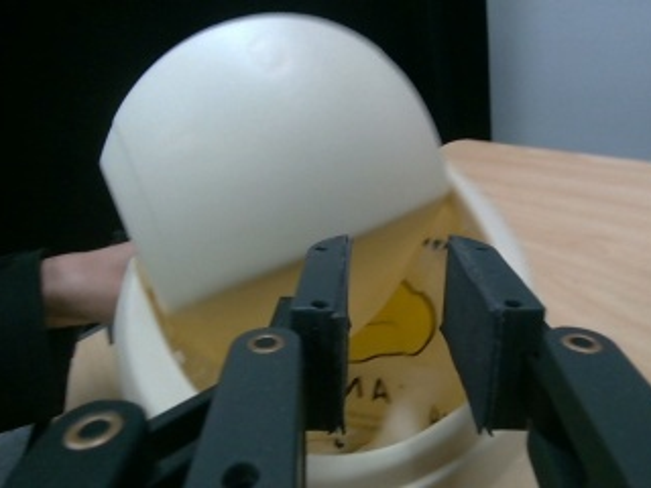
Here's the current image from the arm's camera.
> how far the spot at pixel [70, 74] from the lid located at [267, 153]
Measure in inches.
Straight line: 46.9 inches.
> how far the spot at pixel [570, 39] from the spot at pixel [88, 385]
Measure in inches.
Straight line: 61.9 inches.
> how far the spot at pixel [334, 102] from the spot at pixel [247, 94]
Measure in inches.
Straight line: 1.0 inches.
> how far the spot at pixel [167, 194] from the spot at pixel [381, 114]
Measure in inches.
Straight line: 2.6 inches.
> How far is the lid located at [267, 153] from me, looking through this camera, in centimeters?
Approximately 12.5 centimeters.
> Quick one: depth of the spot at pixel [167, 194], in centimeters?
It's roughly 12.5 centimeters from the lens.
